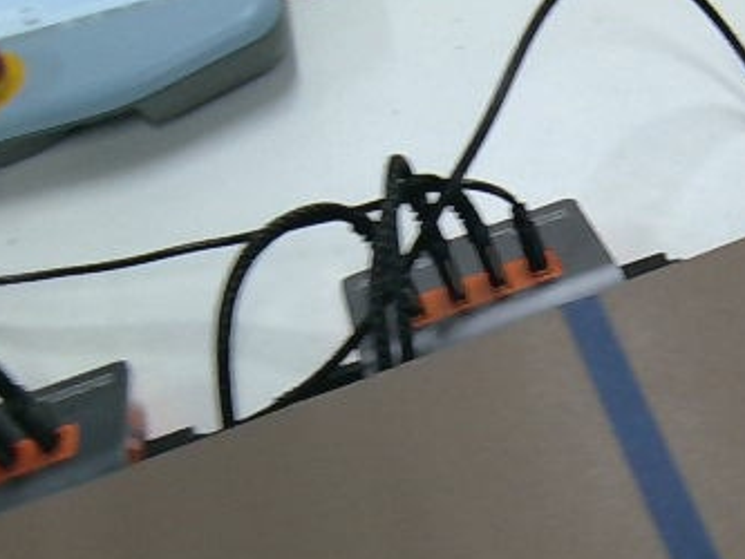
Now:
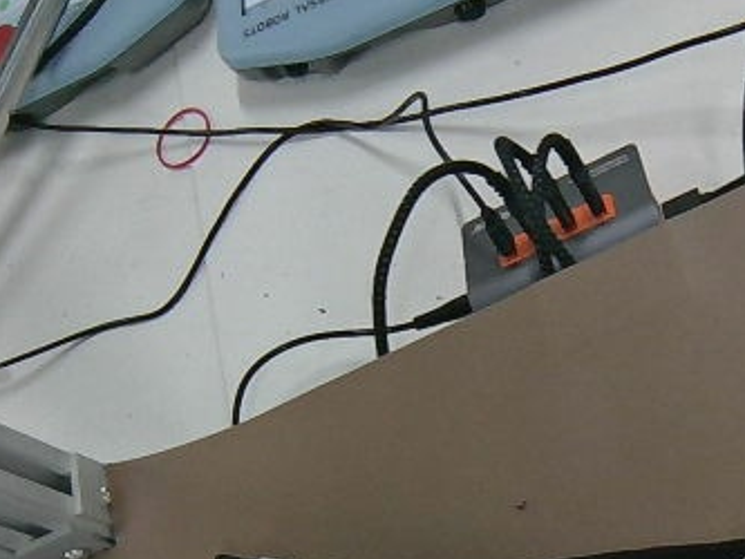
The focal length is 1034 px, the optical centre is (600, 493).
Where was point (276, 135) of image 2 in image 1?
out of view
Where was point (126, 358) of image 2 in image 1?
out of view
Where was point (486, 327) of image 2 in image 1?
out of view
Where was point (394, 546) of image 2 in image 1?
out of view
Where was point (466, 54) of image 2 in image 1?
out of view
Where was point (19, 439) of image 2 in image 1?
out of view
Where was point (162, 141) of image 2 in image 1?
out of view
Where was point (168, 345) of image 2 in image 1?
out of view
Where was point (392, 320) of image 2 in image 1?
out of view
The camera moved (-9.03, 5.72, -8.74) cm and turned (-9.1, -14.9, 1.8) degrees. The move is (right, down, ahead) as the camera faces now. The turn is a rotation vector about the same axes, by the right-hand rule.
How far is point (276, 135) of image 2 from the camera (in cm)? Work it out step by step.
Same point in image 1: out of view, so can't triangulate
Depth ≈ 59.4 cm
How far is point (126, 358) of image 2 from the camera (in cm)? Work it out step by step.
Same point in image 1: out of view, so can't triangulate
Depth ≈ 58.0 cm
